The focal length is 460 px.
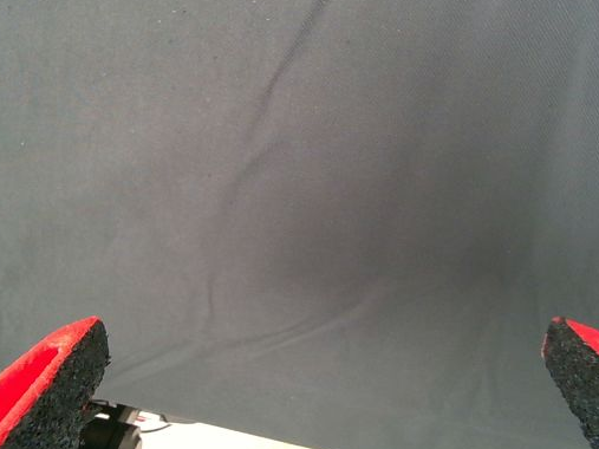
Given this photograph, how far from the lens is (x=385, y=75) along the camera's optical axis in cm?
19.6

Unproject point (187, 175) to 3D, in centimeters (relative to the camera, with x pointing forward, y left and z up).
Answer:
(21.6, 5.3, 2.3)

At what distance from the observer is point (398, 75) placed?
0.20 meters

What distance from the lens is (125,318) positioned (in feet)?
0.81

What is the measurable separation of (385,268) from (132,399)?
0.560ft

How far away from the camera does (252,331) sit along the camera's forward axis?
250 mm

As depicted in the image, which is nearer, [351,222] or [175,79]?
[175,79]

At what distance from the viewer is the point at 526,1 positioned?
18.4cm

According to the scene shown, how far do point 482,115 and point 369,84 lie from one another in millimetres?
52

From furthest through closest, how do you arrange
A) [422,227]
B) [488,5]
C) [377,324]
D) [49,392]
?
[377,324], [422,227], [488,5], [49,392]

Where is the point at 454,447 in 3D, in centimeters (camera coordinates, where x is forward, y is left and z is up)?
(27.9, -9.5, -13.6)

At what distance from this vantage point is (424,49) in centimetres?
19.2

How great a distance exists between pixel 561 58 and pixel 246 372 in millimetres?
220

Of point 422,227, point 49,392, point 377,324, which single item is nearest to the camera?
point 49,392

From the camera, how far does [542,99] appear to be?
0.20 metres

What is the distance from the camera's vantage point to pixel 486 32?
0.19 m

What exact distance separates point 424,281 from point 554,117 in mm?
96

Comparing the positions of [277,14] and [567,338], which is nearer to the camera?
[567,338]

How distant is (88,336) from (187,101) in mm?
139

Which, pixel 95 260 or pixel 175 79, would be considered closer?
pixel 175 79

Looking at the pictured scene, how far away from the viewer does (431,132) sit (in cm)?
20.5

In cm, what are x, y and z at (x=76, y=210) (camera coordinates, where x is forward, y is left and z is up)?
(22.3, 11.1, 0.7)

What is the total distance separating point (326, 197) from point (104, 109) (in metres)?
0.11
